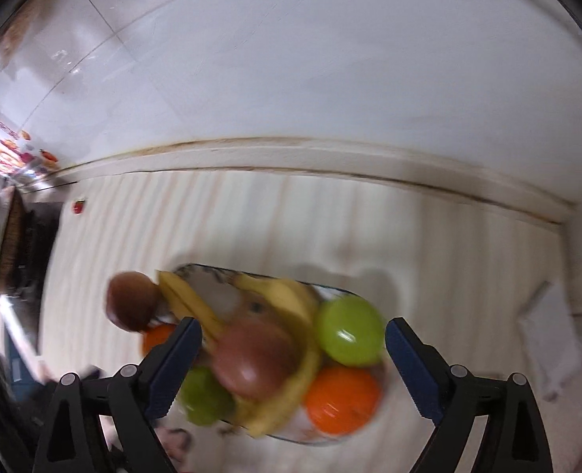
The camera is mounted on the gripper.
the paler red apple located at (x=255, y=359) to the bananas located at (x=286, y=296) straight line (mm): 63
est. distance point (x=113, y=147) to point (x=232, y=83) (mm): 271
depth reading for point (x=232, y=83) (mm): 190
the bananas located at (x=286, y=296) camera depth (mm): 198
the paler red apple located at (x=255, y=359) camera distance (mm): 147
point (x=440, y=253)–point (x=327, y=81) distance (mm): 203
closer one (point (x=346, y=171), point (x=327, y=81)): point (x=327, y=81)
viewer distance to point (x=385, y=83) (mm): 159
